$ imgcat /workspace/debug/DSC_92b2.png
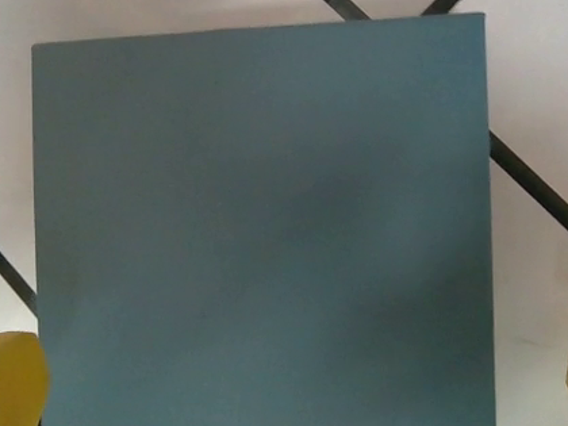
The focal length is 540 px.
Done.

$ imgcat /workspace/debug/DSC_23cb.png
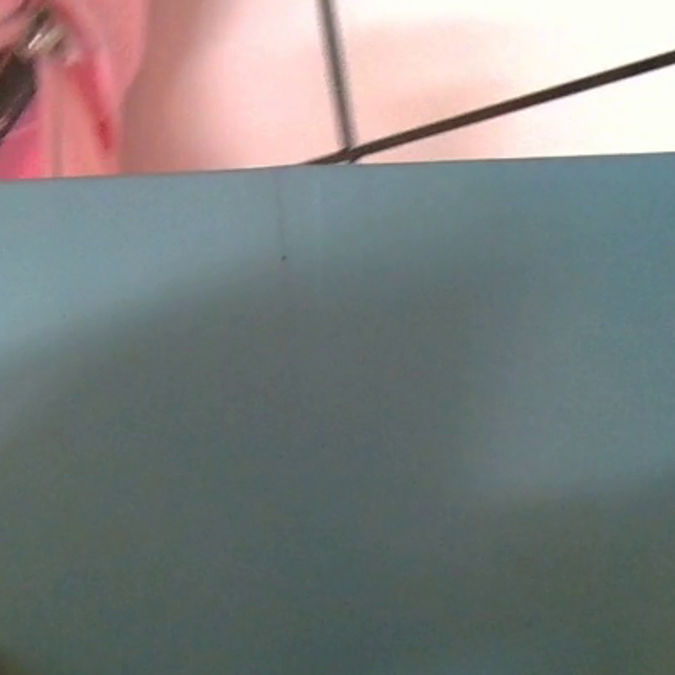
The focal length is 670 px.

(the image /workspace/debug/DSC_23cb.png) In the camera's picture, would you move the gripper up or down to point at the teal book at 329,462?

up

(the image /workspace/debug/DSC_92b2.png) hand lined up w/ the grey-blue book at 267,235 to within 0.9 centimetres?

No

